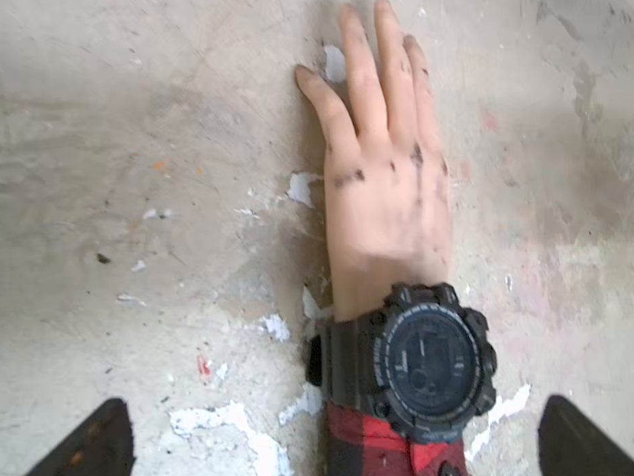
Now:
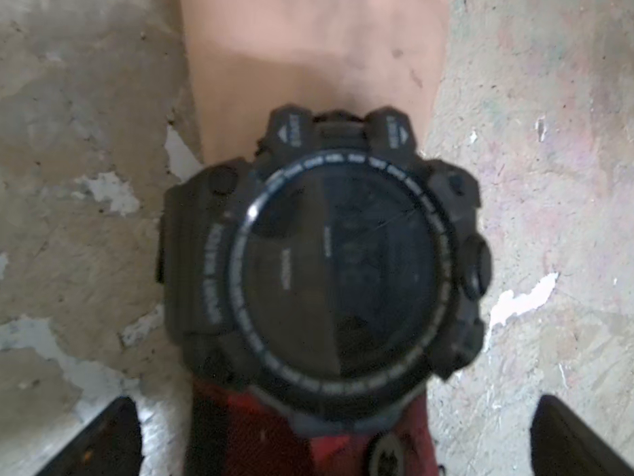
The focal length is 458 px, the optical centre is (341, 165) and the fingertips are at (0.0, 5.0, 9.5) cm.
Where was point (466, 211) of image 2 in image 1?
[483, 332]
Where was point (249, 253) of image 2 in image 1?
[391, 353]
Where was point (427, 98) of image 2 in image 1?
[450, 272]
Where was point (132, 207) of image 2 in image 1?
[286, 335]
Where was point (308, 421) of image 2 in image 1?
[423, 432]
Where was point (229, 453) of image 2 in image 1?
out of view
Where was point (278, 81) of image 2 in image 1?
[384, 267]
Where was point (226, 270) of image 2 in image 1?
[383, 361]
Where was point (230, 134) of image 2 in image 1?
[361, 295]
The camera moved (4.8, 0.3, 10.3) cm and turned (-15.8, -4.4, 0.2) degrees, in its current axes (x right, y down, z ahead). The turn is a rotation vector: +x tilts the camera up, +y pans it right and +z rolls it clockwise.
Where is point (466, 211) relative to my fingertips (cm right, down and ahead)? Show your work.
Same point in image 1: (483, 332)
Lens distortion: small
Corrected for the turn = (483, 332) rotated by (15.8, 4.4, -0.2) degrees = (513, 201)
Parallax in x = 513 - 466 = 47 px
Pixels from centre = 513 - 341 = 172 px
Depth = (focal length × move right - pixels from centre × move ahead) / parallax = (458 × 4.8 - 172 × 10.3) / 47 = (2198.4 - 1771.6) / 47 = 426.8 / 47 = 9.1 cm
Right of the camera = (x - centre x) × depth / focal length = (466 - 341) × 9.1 / 458 = 2.5 cm
Down from the camera = (y - centre y) × depth / focal length = (211 - 165) × 9.1 / 458 = 0.9 cm
From the fingertips = (right, down, depth) - fingertips = (2.5, 0.9, 9.1) - (0.0, 5.0, 9.5) = (2.5, -4.1, -0.4) cm
Between the fingers? no
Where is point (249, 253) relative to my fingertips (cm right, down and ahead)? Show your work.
Same point in image 1: (391, 353)
Lens distortion: small
Corrected for the turn = (391, 353) rotated by (15.8, 4.4, -0.2) degrees = (423, 218)
Parallax in x = 423 - 249 = 174 px
Pixels from centre = 423 - 341 = 82 px
Depth = (focal length × move right - pixels from centre × move ahead) / parallax = (458 × 4.8 - 82 × 10.3) / 174 = (2198.4 - 844.6) / 174 = 1353.8 / 174 = 7.8 cm
Right of the camera = (x - centre x) × depth / focal length = (249 - 341) × 7.8 / 458 = -1.6 cm
Down from the camera = (y - centre y) × depth / focal length = (253 - 165) × 7.8 / 458 = 1.5 cm
From the fingertips = (right, down, depth) - fingertips = (-1.6, 1.5, 7.8) - (0.0, 5.0, 9.5) = (-1.6, -3.5, -1.7) cm
Between the fingers? no
